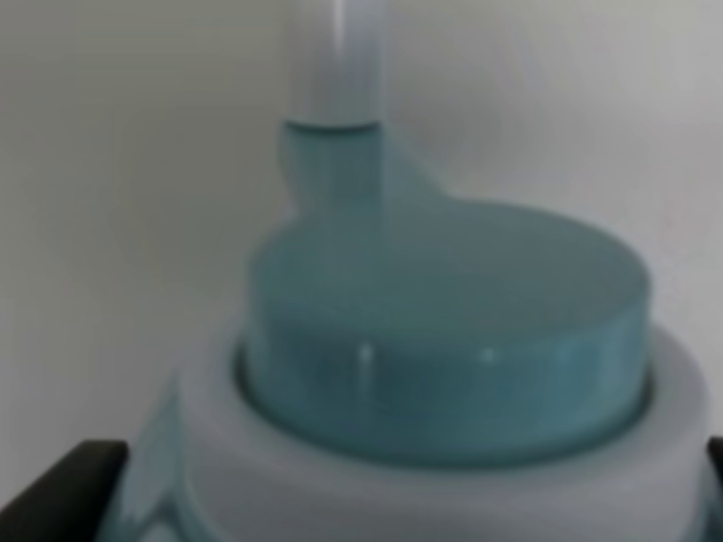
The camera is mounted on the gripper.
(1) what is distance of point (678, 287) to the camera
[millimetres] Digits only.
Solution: 193
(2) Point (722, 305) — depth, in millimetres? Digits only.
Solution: 192
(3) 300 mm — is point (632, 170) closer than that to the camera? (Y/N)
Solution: Y
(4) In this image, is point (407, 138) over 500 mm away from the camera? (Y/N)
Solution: N
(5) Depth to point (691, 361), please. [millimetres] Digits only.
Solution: 193
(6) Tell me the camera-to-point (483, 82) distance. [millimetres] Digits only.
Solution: 194
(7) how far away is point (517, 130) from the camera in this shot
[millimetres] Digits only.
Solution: 194
